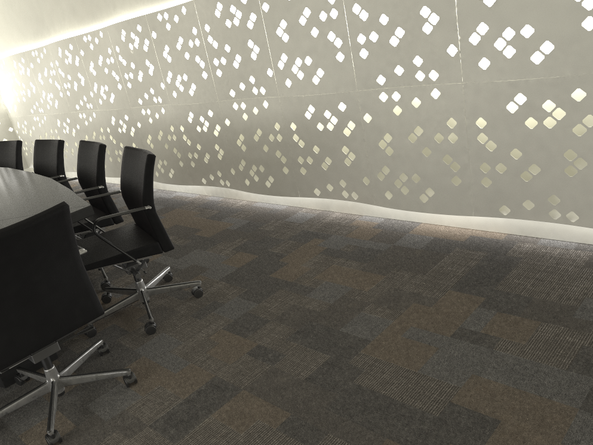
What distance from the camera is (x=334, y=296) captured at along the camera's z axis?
236 cm

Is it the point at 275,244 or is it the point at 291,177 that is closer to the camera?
the point at 275,244

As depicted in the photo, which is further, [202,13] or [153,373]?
[202,13]

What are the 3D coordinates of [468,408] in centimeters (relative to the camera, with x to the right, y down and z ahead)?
(51, 55, 158)

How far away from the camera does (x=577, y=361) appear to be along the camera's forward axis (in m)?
1.67

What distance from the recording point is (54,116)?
552 centimetres

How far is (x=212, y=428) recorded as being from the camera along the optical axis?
1.72m

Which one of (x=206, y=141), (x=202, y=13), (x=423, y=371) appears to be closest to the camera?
(x=423, y=371)

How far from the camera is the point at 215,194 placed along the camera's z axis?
4.20m

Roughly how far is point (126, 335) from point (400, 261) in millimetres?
1317

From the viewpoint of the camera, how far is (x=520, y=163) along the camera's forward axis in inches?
92.2

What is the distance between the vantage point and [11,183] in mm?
2845

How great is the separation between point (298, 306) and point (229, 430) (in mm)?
738

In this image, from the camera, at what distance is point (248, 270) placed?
9.16 ft

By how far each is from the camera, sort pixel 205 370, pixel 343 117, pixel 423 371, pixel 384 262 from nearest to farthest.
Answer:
pixel 423 371, pixel 205 370, pixel 384 262, pixel 343 117

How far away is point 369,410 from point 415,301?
0.65 m

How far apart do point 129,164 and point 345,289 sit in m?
1.19

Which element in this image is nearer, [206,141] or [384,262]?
[384,262]

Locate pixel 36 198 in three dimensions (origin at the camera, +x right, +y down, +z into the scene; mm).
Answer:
(-1167, -110, 2377)

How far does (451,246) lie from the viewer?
2.58 meters

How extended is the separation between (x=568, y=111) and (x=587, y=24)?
1.09ft

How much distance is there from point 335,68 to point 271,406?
5.91 ft

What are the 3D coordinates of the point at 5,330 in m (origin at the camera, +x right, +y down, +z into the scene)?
(-0.94, 0.35, 1.71)
